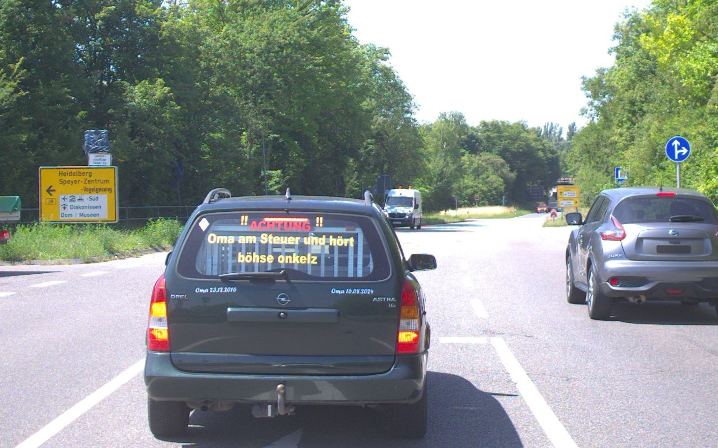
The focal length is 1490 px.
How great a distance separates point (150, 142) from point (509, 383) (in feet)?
172

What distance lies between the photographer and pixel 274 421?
8065mm

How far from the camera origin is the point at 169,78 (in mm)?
67649

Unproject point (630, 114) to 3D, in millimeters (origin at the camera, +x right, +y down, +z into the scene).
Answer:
(12087, -4870, 66214)

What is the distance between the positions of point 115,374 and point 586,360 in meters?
4.29

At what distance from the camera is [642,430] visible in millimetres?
9583

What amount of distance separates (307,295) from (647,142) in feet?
186

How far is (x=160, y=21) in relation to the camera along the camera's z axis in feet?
228

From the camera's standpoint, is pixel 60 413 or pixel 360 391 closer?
pixel 360 391

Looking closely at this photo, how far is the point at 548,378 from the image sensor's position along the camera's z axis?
12059 millimetres

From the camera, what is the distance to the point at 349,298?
319 inches

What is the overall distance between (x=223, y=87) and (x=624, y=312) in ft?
204

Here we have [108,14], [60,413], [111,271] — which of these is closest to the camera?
[60,413]

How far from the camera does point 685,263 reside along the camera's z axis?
16022 mm

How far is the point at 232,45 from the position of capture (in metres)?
77.7

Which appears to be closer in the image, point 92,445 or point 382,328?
point 382,328

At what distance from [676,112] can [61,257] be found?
3156cm

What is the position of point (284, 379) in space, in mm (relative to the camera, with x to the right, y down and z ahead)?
(-401, 833, 8036)

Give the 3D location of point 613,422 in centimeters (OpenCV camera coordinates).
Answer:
(167, 130, 976)

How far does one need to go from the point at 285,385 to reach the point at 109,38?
6214cm

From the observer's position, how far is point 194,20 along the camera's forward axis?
225ft

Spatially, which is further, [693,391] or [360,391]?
[693,391]

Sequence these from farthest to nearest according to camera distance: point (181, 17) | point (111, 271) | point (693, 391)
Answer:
point (181, 17)
point (111, 271)
point (693, 391)
